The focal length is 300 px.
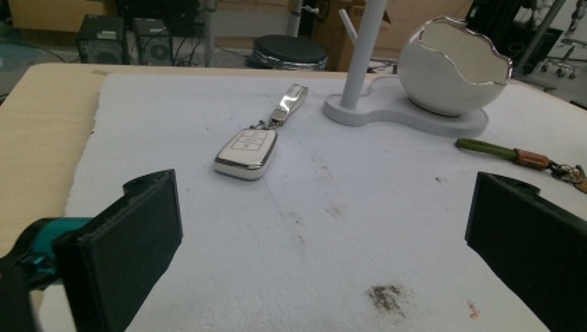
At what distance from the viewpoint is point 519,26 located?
8.543ft

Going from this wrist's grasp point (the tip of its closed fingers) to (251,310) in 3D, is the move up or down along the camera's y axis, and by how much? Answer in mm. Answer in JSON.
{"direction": "down", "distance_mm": 71}

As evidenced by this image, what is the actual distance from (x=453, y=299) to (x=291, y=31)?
2051mm

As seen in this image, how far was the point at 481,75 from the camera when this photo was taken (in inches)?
15.72

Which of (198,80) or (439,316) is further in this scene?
(198,80)

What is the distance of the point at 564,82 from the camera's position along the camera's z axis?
2919 millimetres

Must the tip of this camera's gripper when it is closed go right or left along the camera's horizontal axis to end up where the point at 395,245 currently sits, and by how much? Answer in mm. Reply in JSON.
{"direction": "right", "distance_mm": 64}

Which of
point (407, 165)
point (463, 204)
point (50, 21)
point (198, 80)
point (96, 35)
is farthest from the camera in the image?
point (50, 21)

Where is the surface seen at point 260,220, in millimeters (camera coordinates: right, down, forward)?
(-23, 39, 215)

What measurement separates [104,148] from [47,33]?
2.413m

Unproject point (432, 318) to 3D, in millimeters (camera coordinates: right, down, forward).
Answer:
(82, 90, 176)

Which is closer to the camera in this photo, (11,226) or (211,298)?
(211,298)

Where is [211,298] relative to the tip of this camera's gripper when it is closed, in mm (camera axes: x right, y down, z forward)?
(-55, 65, 51)

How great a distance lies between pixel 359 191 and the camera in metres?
0.259

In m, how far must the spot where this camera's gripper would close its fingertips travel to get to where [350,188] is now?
0.153

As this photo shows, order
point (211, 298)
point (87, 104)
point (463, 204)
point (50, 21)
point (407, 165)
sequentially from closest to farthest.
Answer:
point (211, 298)
point (463, 204)
point (407, 165)
point (87, 104)
point (50, 21)

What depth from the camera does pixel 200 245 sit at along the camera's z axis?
19.0cm

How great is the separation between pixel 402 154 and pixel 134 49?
160.8 cm

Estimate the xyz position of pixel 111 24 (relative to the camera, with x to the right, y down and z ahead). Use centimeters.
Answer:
(-86.3, -67.3, 141.2)

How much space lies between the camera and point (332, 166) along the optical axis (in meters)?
0.283

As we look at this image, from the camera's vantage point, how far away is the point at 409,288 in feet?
0.625

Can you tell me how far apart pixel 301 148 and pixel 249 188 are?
8.0cm

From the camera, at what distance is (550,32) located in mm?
2713

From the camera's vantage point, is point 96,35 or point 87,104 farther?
point 96,35

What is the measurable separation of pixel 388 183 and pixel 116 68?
0.394 meters

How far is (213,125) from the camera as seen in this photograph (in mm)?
305

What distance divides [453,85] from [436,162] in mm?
98
